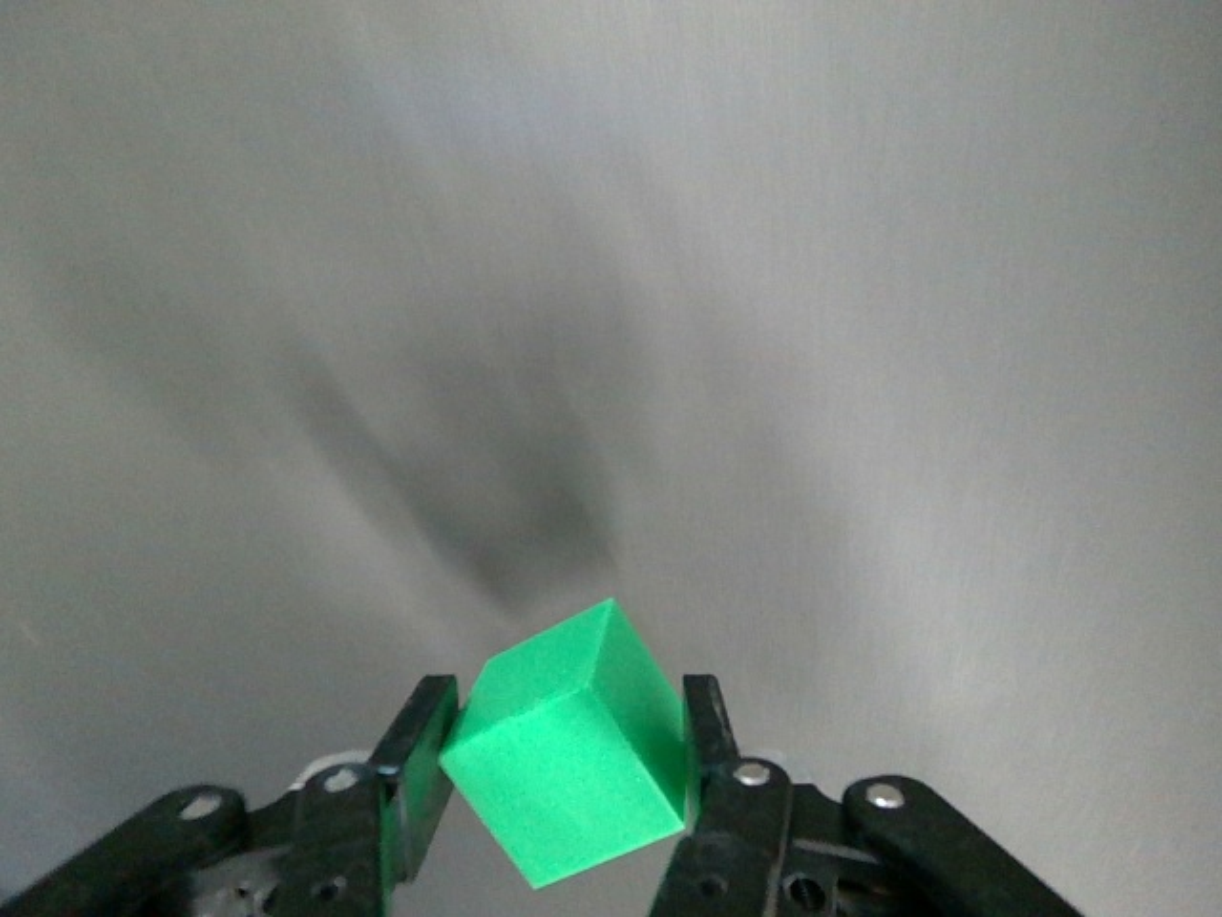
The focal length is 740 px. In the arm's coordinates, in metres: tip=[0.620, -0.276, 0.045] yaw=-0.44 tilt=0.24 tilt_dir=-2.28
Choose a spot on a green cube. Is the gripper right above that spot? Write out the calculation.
Green cube: at (562, 753)
Going straight down, the gripper lands at: (570, 746)
Gap right in the image ≈ 0.002 m
Gap up in the image ≈ 0.019 m
Image right, in the arm's axes = (cos(yaw), sin(yaw)) = (cos(-0.44), sin(-0.44)) = (0.905, -0.426)
Image up, in the arm's axes = (-sin(yaw), cos(yaw)) = (0.426, 0.905)
Move = gap right × image right + gap up × image up = 0.002 × (0.905, -0.426) + 0.019 × (0.426, 0.905) = (0.010, 0.016) m
Goal = tip + move = (0.620, -0.276) + (0.010, 0.016) = (0.630, -0.260) m
Distance to move = √(0.010² + 0.016²) = 0.019 m
Lined up (within 0.02 m)? 0.019 < 0.02, so yes
